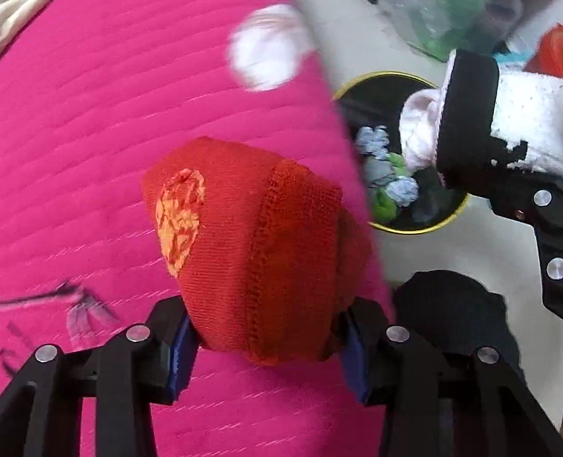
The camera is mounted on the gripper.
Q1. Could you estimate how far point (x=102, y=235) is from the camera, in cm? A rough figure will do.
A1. 16 centimetres

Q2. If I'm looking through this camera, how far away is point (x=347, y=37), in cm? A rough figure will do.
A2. 68 centimetres

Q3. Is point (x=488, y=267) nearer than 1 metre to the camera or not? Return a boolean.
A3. True

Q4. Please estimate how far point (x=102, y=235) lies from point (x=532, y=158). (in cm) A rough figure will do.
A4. 21 centimetres

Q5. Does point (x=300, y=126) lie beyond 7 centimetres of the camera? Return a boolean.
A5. True

